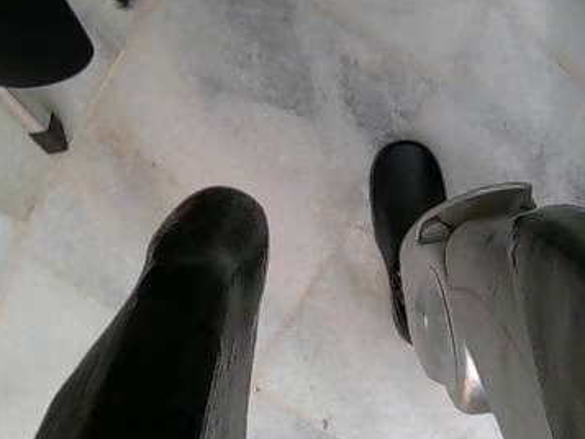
the point at (366,420) depth (from camera) (millimetres): 669
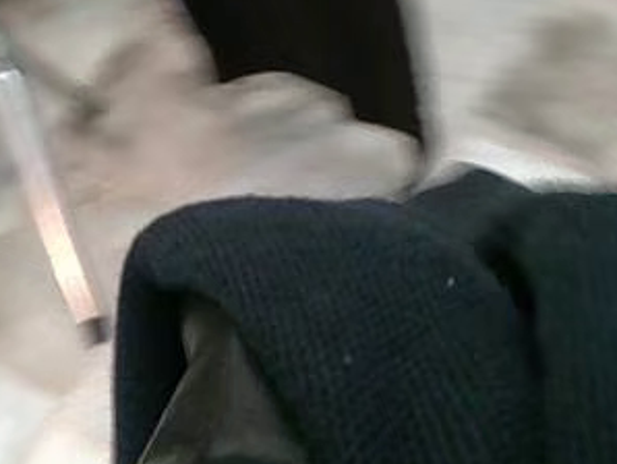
the point at (276,400) depth (from camera) (millimetres): 69
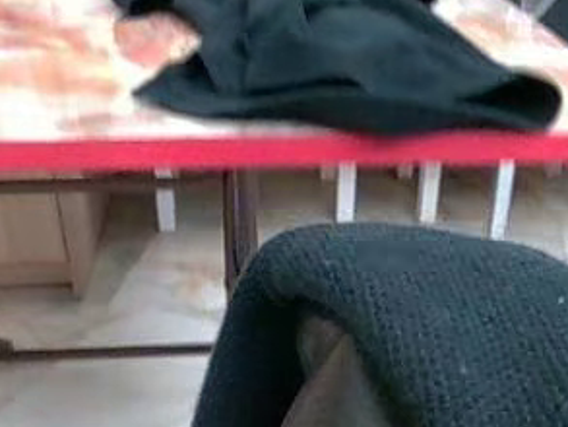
the point at (421,156) depth (from camera) (millimetres): 416
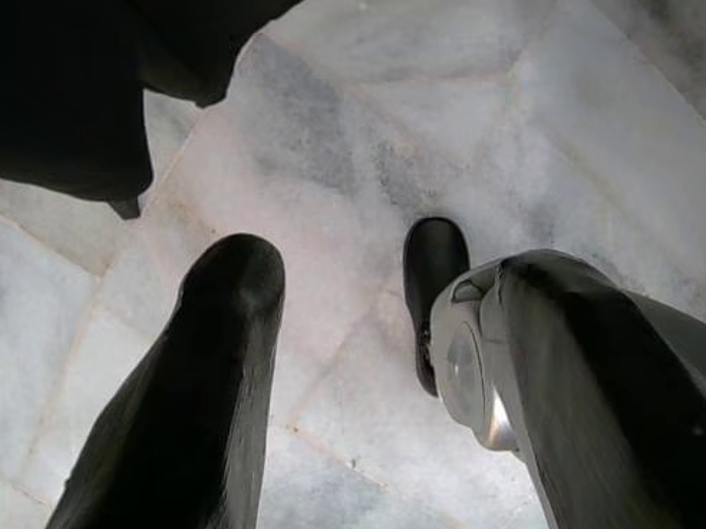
the point at (253,48) depth (from camera) (millimetres): 617
